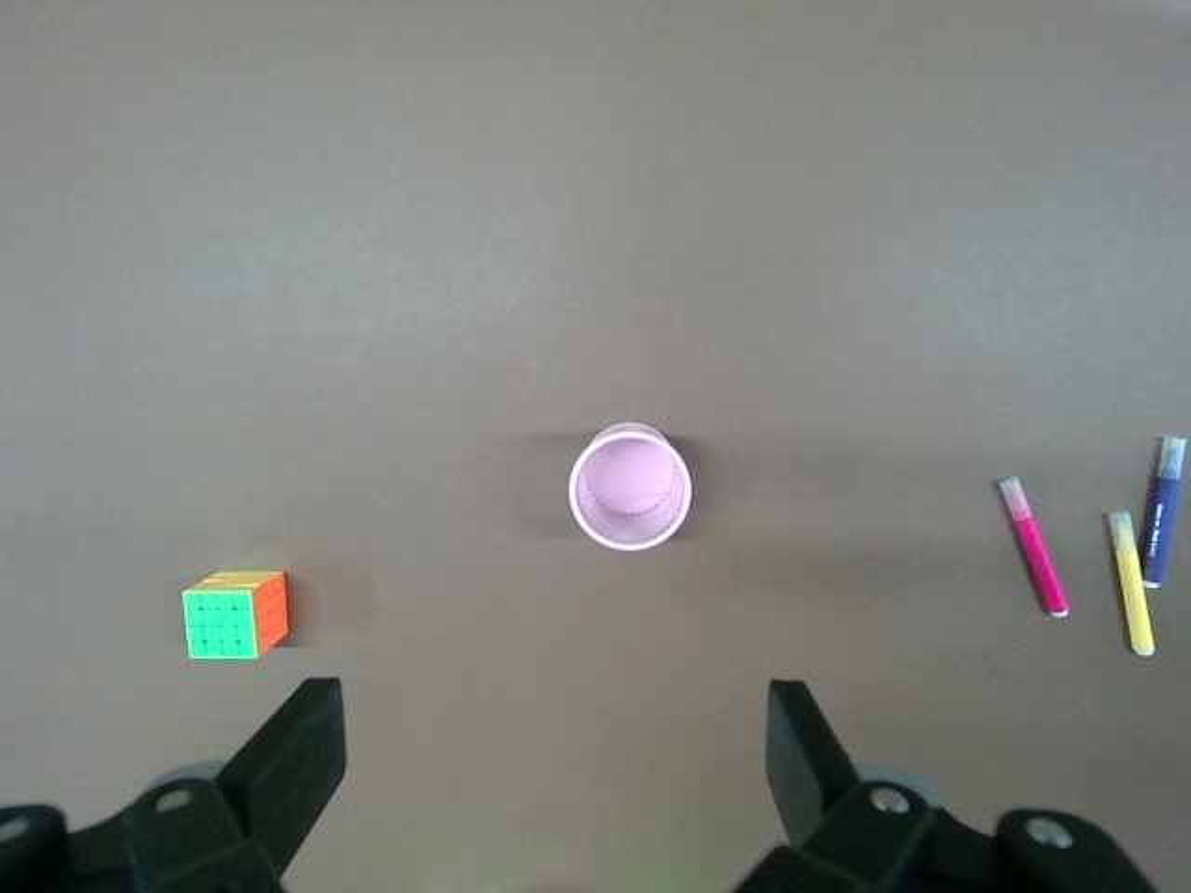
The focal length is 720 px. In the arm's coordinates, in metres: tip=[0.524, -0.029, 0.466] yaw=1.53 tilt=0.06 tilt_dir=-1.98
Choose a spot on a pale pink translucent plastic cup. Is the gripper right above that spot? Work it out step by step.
Pale pink translucent plastic cup: pixel (629, 486)
Where the gripper would land: (618, 492)
Offset right in the picture ≈ 0.009 m
Offset up in the picture ≈ 0.004 m
Picture right, in the arm's axes = (cos(yaw), sin(yaw)) = (cos(1.53), sin(1.53)) = (0.041, 0.999)
Picture up, in the arm's axes = (-sin(yaw), cos(yaw)) = (-0.999, 0.041)
Move = offset right · picture right + offset up · picture up = 0.009 · (0.041, 0.999) + 0.004 · (-0.999, 0.041) = (-0.004, 0.009) m
Goal = tip + move = (0.524, -0.029) + (-0.004, 0.009) = (0.520, -0.020) m
Length of the move = √((-0.004)² + 0.009²) = 0.010 m
Lined up (within 0.02 m)? 0.010 < 0.02, so yes
